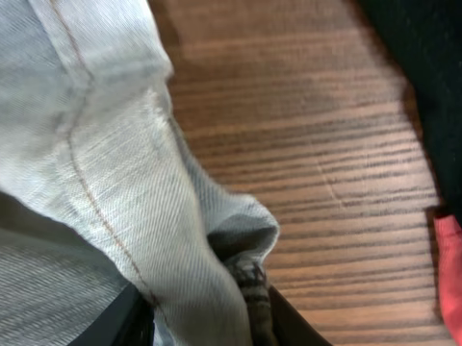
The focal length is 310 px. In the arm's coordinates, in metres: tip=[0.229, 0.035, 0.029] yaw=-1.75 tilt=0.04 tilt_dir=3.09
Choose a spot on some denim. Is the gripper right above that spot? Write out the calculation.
Denim: at (38, 72)
Spot straight below the gripper: (205, 286)
Offset right in the image ~ -0.055 m
Offset up in the image ~ 0.057 m
Image right, in the arm's axes = (cos(yaw), sin(yaw)) = (cos(-1.75), sin(-1.75)) = (-0.178, -0.984)
Image up, in the arm's axes = (-sin(yaw), cos(yaw)) = (0.984, -0.178)
Move = offset right * image right + offset up * image up = -0.055 * (-0.178, -0.984) + 0.057 * (0.984, -0.178) = (0.066, 0.044) m
Target = tip + move = (0.229, 0.035) + (0.066, 0.044) = (0.295, 0.079) m
Distance to move = sqrt(0.066**2 + 0.044**2) = 0.079 m
Lined up (within 0.02 m)? 0.079 >= 0.02, so no
